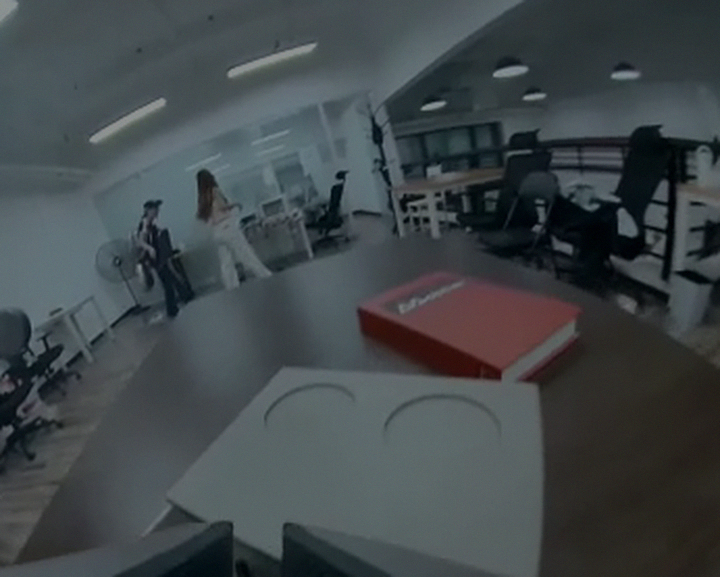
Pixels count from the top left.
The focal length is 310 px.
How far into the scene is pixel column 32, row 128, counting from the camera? The camera is 295.1 cm from pixel column 32, row 128.
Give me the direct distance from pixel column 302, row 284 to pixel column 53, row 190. Just about 581.2 cm.
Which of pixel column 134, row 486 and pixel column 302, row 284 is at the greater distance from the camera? Pixel column 302, row 284 is further away.
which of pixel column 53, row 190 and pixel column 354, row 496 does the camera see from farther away It's pixel column 53, row 190.
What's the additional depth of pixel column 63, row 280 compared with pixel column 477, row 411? 328.5 cm more distance.
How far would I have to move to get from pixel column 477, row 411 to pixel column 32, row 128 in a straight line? That's roughly 584.4 cm.
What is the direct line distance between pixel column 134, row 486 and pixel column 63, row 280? That's roughly 529.6 cm.
